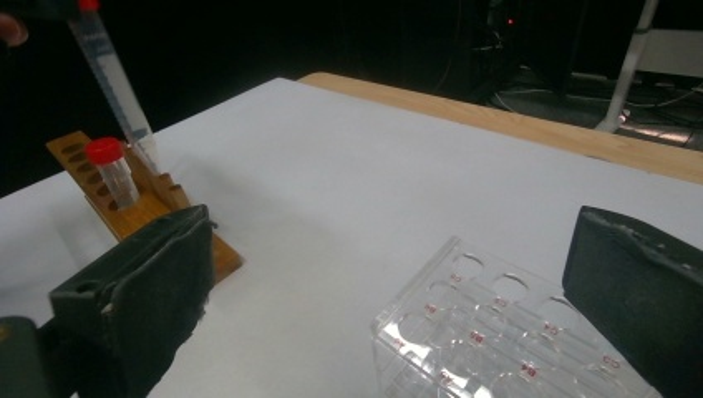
Q1. How far back from the lens is the spot at pixel [669, 65]?
A. 51.7 inches B. 91.9 inches
A1. A

Q2. Tell me the distance from the camera to the spot at pixel [652, 247].
A. 2.6 inches B. 4.1 inches
A2. A

Q3. I need to know which is nearer the camera, the spot at pixel [204, 40] or the spot at pixel [562, 45].
A. the spot at pixel [562, 45] B. the spot at pixel [204, 40]
A3. B

Q4. Of the spot at pixel [189, 224] and the spot at pixel [489, 322], which has the smaller depth?
A. the spot at pixel [489, 322] B. the spot at pixel [189, 224]
A4. B

Q5. How far from the spot at pixel [189, 224] is the spot at pixel [562, 45]?
A. 71.5 inches B. 190.2 inches C. 116.7 inches
A5. A

Q6. Quick one: depth of the spot at pixel [307, 155]?
A. 17.9 inches B. 12.3 inches C. 5.8 inches D. 8.4 inches
A6. A

Q7. In three-dimensional space, how far apart are the spot at pixel [307, 155] and the spot at pixel [669, 65]?
A. 36.5 inches B. 102.9 inches C. 61.3 inches D. 21.7 inches
A7. C

